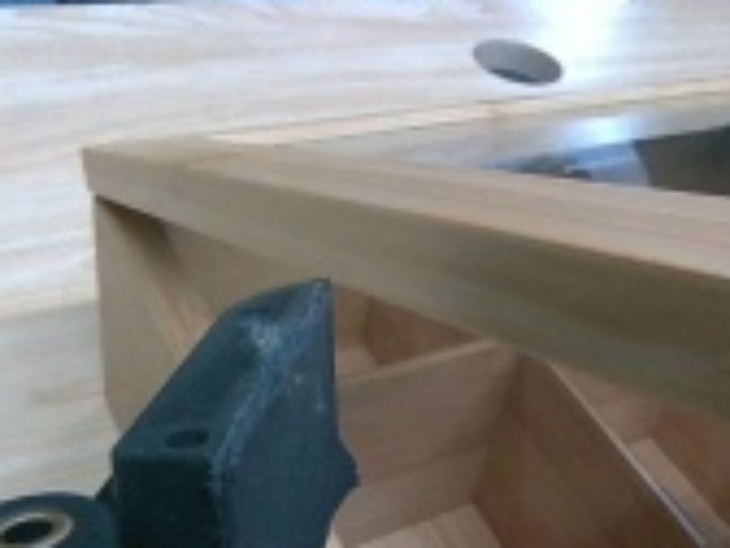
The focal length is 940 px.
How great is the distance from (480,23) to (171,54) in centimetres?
17.9

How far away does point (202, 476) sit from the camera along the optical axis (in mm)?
71

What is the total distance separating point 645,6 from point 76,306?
1.439ft

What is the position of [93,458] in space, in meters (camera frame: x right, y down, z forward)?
(-0.074, 0.052, 0.272)

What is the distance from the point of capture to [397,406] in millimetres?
218

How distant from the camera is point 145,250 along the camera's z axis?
232 mm

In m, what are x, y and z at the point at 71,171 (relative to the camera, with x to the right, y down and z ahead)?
(-0.109, -0.038, 0.376)

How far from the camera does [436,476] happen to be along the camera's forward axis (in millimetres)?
247

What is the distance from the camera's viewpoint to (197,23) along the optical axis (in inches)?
19.07

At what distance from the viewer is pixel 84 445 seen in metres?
0.276

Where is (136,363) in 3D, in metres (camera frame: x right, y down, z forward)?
(-0.056, 0.023, 0.244)

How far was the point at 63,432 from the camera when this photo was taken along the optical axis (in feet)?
0.915

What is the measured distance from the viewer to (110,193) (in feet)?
0.775

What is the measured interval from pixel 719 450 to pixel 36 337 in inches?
8.33

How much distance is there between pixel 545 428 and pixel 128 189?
4.40 inches

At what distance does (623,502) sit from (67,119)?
11.42 inches

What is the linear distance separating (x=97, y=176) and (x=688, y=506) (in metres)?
0.191

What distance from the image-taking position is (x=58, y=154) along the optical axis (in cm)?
38.3
